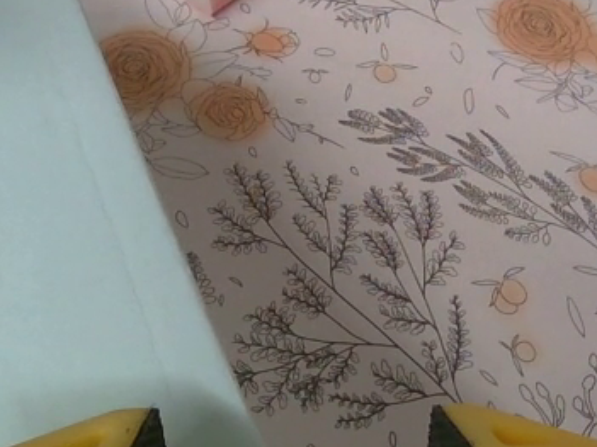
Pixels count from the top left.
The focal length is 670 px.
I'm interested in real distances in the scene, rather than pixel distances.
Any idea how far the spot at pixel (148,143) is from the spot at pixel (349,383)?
11.0 cm
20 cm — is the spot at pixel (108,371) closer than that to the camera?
yes
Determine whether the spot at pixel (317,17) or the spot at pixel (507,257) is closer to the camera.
the spot at pixel (507,257)
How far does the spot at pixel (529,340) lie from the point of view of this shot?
21.9 cm
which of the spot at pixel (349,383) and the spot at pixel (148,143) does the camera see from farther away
the spot at pixel (148,143)
